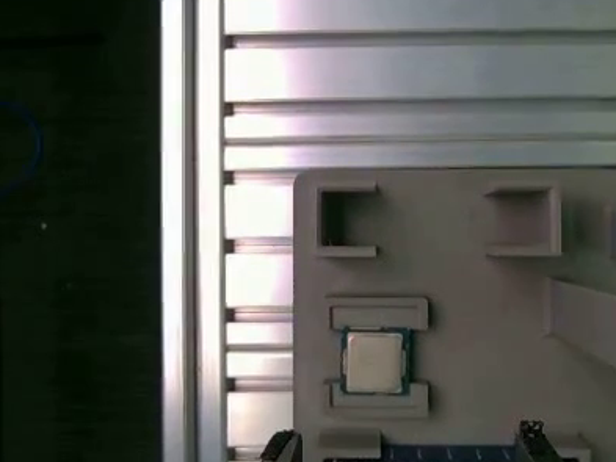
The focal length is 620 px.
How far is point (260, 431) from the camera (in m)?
0.357
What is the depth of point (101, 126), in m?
1.214
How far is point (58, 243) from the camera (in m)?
1.207
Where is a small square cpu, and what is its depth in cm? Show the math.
Location: (375, 354)
Opposite edges: (342, 360), (409, 360)
Size in pixels = 409 - 342 = 67 px
Actual size ≈ 3.7 cm
Depth = focal length · actual size / size in pixels = 620 · 3.7 / 67 = 34.2 cm
